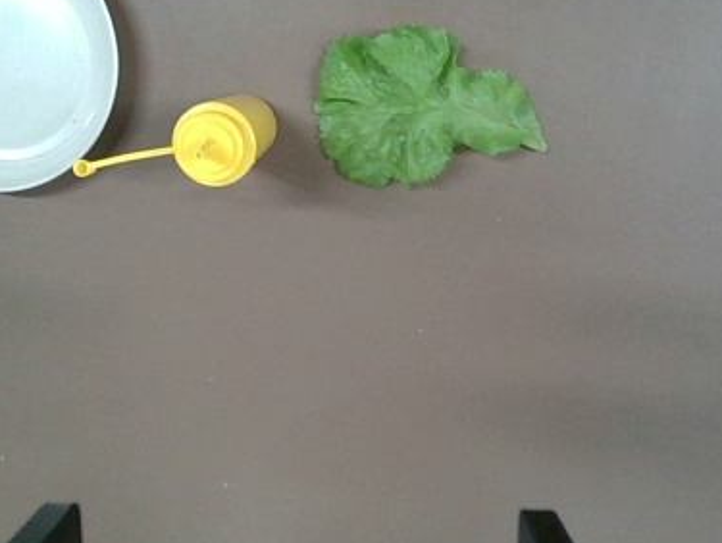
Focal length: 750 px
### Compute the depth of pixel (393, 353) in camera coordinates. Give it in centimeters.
60.0 centimetres.

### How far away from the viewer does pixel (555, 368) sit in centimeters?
59.9 centimetres.

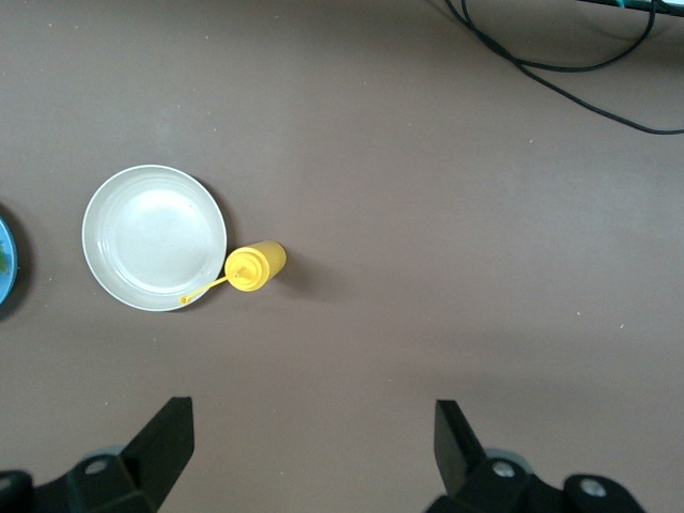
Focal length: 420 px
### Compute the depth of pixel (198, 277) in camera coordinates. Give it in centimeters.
57.6 centimetres.

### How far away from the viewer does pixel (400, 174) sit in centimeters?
56.8 centimetres.

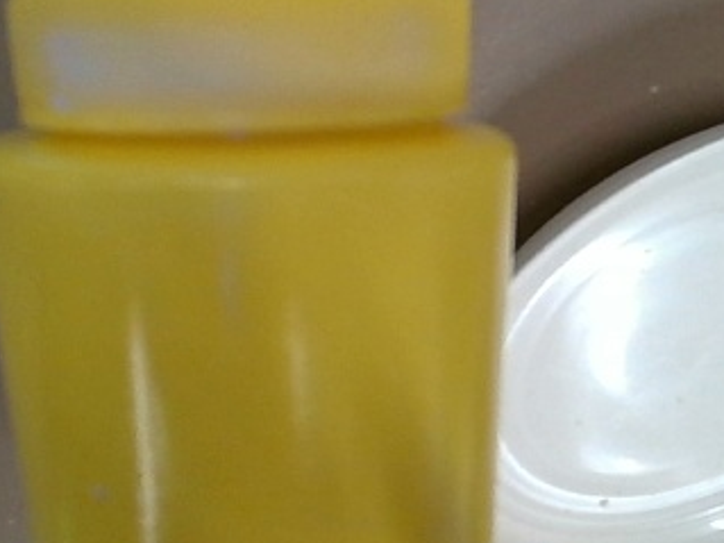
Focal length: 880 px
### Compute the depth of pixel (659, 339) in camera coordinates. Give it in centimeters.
27.3 centimetres.

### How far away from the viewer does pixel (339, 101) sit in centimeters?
6.7 centimetres.

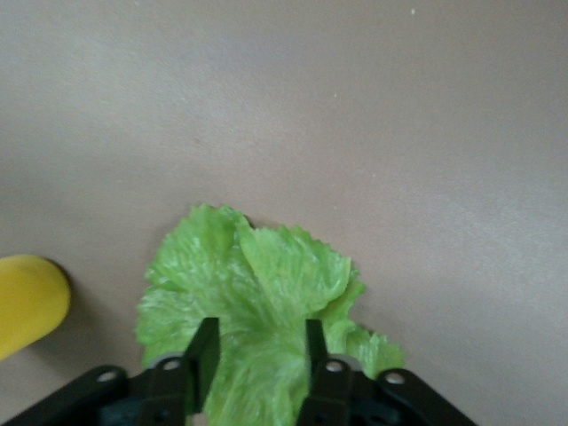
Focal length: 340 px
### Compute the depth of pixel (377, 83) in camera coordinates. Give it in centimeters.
18.2 centimetres.

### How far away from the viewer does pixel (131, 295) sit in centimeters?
19.0 centimetres.

